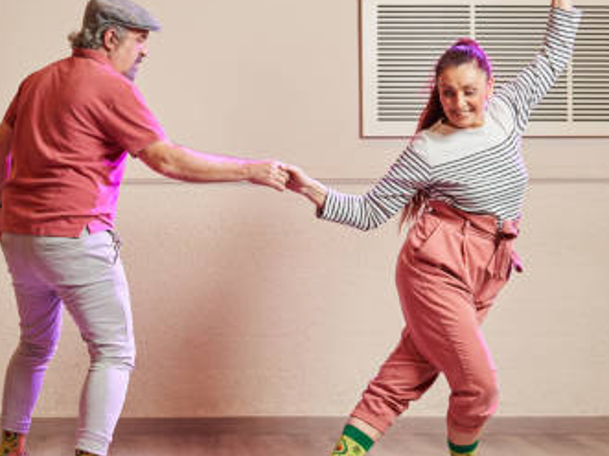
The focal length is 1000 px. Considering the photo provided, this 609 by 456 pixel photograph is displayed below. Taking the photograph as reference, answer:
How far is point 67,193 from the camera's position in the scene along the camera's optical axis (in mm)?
2634

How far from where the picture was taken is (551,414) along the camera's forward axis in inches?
150

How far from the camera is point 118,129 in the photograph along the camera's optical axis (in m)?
2.63

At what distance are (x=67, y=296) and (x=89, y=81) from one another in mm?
573

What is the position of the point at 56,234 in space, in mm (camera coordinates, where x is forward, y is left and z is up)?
(2620, 646, -16)

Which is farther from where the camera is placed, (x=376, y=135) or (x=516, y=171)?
(x=376, y=135)

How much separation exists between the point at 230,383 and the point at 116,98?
59.2 inches

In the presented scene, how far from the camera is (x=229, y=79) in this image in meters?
3.78

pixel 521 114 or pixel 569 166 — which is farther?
pixel 569 166

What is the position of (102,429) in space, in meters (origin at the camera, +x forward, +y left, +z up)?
(2.68, 0.54, -0.53)

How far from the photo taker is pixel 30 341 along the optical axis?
9.60 feet

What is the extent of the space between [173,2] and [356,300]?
1.32 meters

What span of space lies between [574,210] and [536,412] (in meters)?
0.79

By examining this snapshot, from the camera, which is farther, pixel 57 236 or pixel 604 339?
pixel 604 339

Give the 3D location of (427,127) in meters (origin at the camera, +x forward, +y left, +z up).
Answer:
(2.75, -0.34, 0.28)

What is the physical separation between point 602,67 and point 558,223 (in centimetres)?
63

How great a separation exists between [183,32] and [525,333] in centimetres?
173

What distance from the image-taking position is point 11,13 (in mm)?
3762

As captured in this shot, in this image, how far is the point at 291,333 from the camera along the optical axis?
3.80 metres

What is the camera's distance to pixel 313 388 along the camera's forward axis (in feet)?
12.4

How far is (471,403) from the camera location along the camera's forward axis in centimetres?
263
